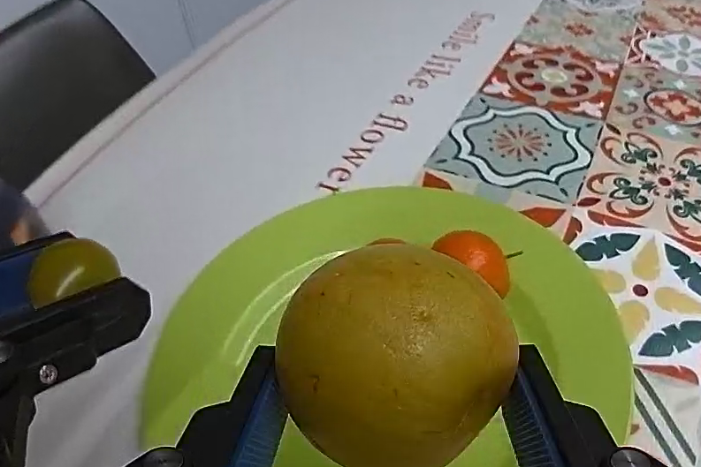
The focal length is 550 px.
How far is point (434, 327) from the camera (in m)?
0.098
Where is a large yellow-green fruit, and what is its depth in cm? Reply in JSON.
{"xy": [394, 350], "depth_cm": 9.6}
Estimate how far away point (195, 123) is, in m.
0.422
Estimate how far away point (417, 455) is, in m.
0.101
